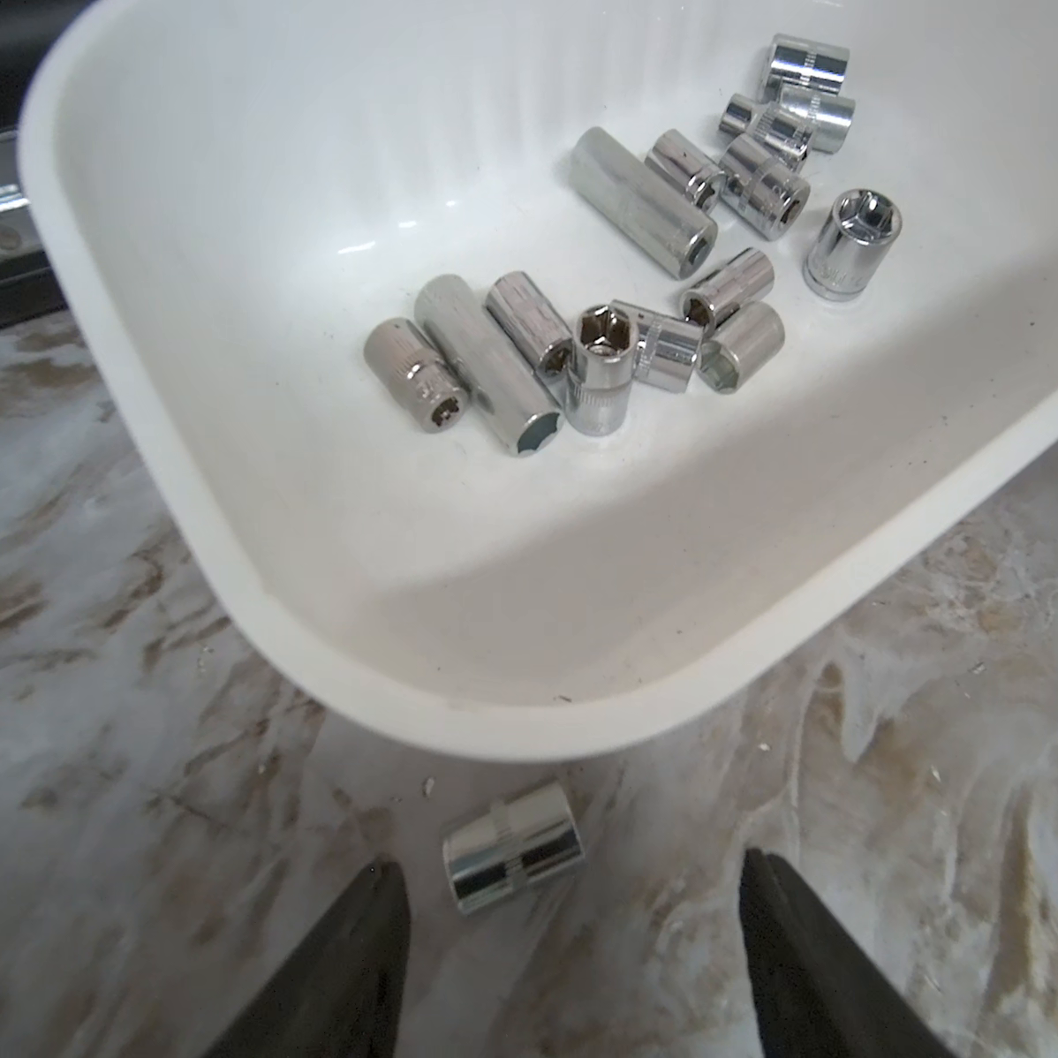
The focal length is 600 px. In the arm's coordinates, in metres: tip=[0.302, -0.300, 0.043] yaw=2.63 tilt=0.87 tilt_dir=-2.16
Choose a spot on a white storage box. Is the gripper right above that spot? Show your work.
White storage box: at (277, 160)
Going straight down, the gripper lands at: (564, 872)
Offset right in the image: about -0.072 m
Offset up in the image: about 0.148 m
Image right, in the arm's axes = (cos(yaw), sin(yaw)) = (cos(2.63), sin(2.63)) = (-0.872, 0.490)
Image up, in the arm's axes = (-sin(yaw), cos(yaw)) = (-0.490, -0.872)
Move = offset right * image right + offset up * image up = -0.072 * (-0.872, 0.490) + 0.148 * (-0.490, -0.872) = (-0.010, -0.164) m
Target = tip + move = (0.302, -0.300) + (-0.010, -0.164) = (0.292, -0.464) m
Distance to move = sqrt((-0.010)^2 + (-0.164)^2) = 0.164 m
Lined up (within 0.02 m)? 0.164 >= 0.02, so no
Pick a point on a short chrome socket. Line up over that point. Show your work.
Short chrome socket: at (865, 222)
Going straight down, the gripper lands at: (564, 872)
Offset right in the image: about 0.085 m
Offset up in the image: about 0.157 m
Image right, in the arm's axes = (cos(yaw), sin(yaw)) = (cos(2.63), sin(2.63)) = (-0.872, 0.490)
Image up, in the arm's axes = (-sin(yaw), cos(yaw)) = (-0.490, -0.872)
Move = offset right * image right + offset up * image up = 0.085 * (-0.872, 0.490) + 0.157 * (-0.490, -0.872) = (-0.151, -0.095) m
Target = tip + move = (0.302, -0.300) + (-0.151, -0.095) = (0.151, -0.395) m
Distance to move = sqrt((-0.151)^2 + (-0.095)^2) = 0.178 m
Already lined up (within 0.02 m)? 0.178 >= 0.02, so no
